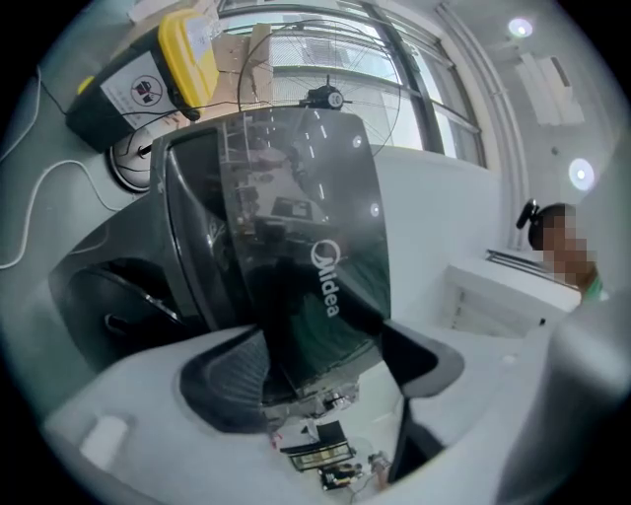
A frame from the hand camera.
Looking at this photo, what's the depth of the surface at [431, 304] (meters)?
1.436 meters.
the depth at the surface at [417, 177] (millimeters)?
1033 millimeters.
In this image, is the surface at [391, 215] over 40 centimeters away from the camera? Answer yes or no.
Yes.
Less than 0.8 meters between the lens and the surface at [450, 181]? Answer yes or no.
No.
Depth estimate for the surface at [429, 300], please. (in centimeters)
140.7 centimeters.
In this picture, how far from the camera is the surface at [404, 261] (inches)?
46.2 inches.
